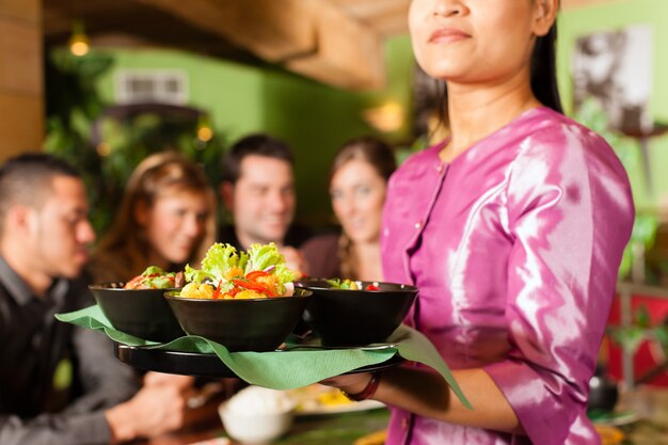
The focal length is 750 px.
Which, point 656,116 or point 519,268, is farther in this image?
point 656,116

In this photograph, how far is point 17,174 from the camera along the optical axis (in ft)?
8.19

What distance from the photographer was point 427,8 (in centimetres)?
101

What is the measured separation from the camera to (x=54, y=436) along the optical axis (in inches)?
78.8

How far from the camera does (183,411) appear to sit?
2.05 metres

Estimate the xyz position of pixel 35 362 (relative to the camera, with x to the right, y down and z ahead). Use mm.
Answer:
(-1011, 474, 2525)

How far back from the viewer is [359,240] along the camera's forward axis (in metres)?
3.08

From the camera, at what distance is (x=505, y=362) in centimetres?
91

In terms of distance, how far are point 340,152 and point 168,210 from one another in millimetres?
777

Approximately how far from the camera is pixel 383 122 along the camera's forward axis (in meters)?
9.65

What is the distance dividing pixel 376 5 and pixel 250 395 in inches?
252

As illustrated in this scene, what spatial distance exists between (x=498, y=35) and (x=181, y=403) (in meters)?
1.44

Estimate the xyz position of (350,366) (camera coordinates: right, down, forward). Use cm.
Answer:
(2, 15, 75)

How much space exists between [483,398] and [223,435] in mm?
1101

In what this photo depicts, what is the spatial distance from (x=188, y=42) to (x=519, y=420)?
8.98 meters

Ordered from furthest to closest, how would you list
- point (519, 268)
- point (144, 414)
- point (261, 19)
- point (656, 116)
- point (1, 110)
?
point (656, 116) → point (261, 19) → point (1, 110) → point (144, 414) → point (519, 268)

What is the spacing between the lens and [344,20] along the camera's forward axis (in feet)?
25.6

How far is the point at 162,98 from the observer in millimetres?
10141

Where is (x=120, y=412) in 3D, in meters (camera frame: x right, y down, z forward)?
(-0.58, 0.52, 2.03)

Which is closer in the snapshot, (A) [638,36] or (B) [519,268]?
(B) [519,268]

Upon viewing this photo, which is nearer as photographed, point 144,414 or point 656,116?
point 144,414

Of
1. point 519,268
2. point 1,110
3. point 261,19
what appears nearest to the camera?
point 519,268

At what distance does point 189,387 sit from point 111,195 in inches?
157
